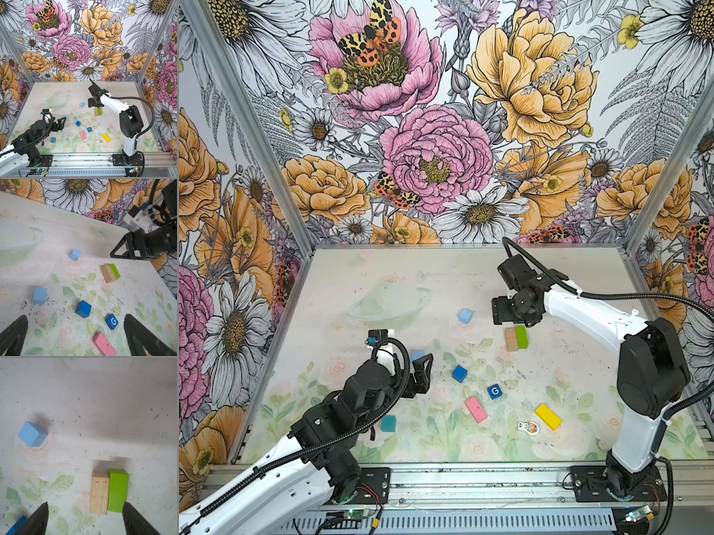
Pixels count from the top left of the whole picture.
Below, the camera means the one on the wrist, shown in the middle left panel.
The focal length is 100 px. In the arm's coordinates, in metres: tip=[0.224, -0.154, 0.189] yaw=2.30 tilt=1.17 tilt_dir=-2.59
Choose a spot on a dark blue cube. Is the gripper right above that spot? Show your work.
Dark blue cube: at (83, 309)
Going straight down, the gripper lands at: (43, 337)
Offset right in the picture: about 0.087 m
Offset up in the picture: about 0.059 m
Picture right, in the arm's axes = (cos(yaw), sin(yaw)) = (cos(2.30), sin(2.30)) = (-0.666, 0.746)
Picture up, in the arm's axes = (-sin(yaw), cos(yaw)) = (-0.746, -0.666)
Move = offset right * picture right + offset up * picture up = 0.087 * (-0.666, 0.746) + 0.059 * (-0.746, -0.666) = (-0.102, 0.026) m
Target = tip + move = (0.224, -0.154) + (-0.102, 0.026) = (0.122, -0.128) m
Distance to move = sqrt((-0.102)^2 + 0.026^2) = 0.105 m
Lined up (within 0.02 m)? 0.105 >= 0.02, so no
